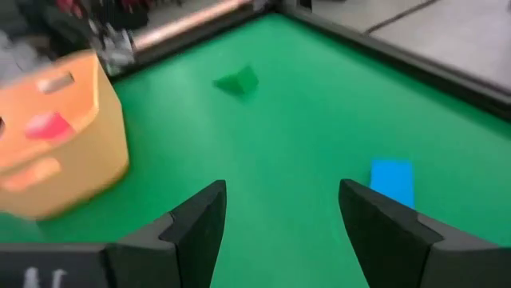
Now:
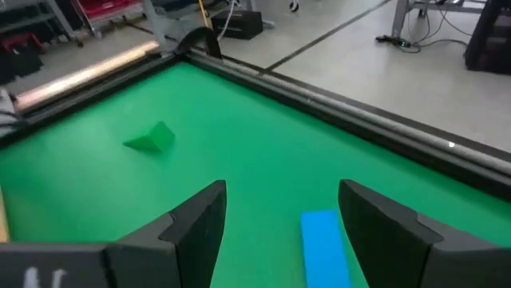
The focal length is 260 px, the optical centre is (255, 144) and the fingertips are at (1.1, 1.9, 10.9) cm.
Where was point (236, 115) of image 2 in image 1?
[321, 67]
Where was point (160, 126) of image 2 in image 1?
[247, 70]
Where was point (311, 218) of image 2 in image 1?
[383, 168]
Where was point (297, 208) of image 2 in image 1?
[371, 157]
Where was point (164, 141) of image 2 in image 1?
[249, 84]
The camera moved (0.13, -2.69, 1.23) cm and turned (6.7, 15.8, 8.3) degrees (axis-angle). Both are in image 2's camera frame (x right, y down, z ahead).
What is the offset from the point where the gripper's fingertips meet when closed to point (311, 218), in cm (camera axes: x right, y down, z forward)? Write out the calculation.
Same point in image 1: (383, 168)
Lens distortion: small
Corrected for the turn = (383, 168) rotated by (-6.7, -15.8, -8.3) degrees = (308, 183)
Disparity in y = 183 - 218 = -35 px
Pixels from centre = 183 - 144 = 39 px
Depth = (focal length * move down - pixels from centre * move ahead) / disparity = (260 * (-2.69) - 39 * 1.23) / (-35) = (-699.4 - 47.97) / (-35) = -747.37 / (-35) = 21.4 cm
Right of the camera = (x - centre x) * depth / focal length = (311 - 255) * 21.4 / 260 = 4.6 cm
Down from the camera = (y - centre y) * depth / focal length = (218 - 144) * 21.4 / 260 = 6.1 cm
From the fingertips = (right, down, depth) - fingertips = (4.6, 6.1, 21.4) - (1.1, 1.9, 10.9) = (3.5, 4.2, 10.5) cm
If I closed now, would that point be between the fingertips? no
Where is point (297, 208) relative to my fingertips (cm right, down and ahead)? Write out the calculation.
Same point in image 1: (371, 157)
Lens distortion: small
Corrected for the turn = (371, 157) rotated by (-6.7, -15.8, -8.3) degrees = (296, 175)
Disparity in y = 175 - 208 = -33 px
Pixels from centre = 175 - 144 = 31 px
Depth = (focal length * move down - pixels from centre * move ahead) / disparity = (260 * (-2.69) - 31 * 1.23) / (-33) = (-699.4 - 38.13) / (-33) = -737.53 / (-33) = 22.3 cm
Right of the camera = (x - centre x) * depth / focal length = (297 - 255) * 22.3 / 260 = 3.6 cm
Down from the camera = (y - centre y) * depth / focal length = (208 - 144) * 22.3 / 260 = 5.5 cm
From the fingertips = (right, down, depth) - fingertips = (3.6, 5.5, 22.3) - (1.1, 1.9, 10.9) = (2.5, 3.6, 11.4) cm
If I closed now, would that point be between the fingertips? no
